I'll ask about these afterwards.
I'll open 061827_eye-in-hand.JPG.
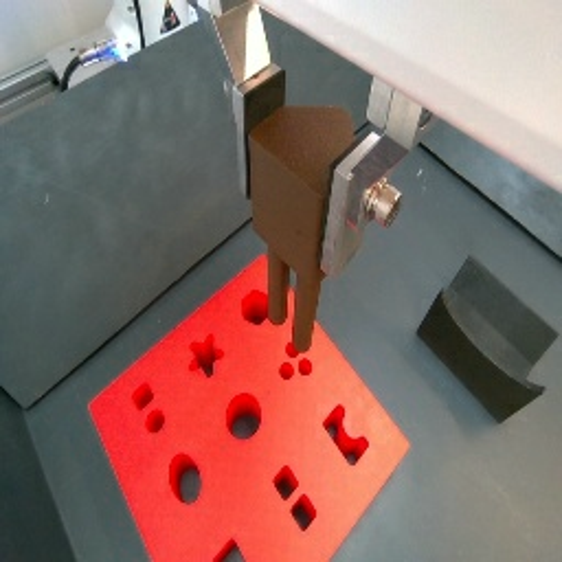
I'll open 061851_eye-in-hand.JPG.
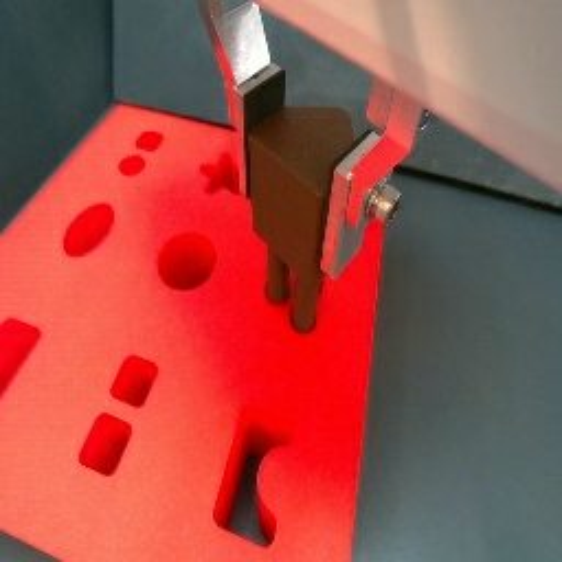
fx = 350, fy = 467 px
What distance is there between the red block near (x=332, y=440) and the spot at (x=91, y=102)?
359 millimetres
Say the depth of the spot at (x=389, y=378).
231 millimetres
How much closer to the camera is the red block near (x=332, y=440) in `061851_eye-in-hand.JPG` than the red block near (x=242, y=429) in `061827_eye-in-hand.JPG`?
222 millimetres
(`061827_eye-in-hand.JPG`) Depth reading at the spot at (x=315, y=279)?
145 millimetres
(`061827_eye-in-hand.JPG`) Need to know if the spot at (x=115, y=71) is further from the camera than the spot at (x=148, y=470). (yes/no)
Yes
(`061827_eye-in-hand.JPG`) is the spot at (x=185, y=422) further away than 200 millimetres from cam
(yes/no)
Yes
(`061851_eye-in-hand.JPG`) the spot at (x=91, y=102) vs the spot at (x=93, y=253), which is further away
The spot at (x=91, y=102)
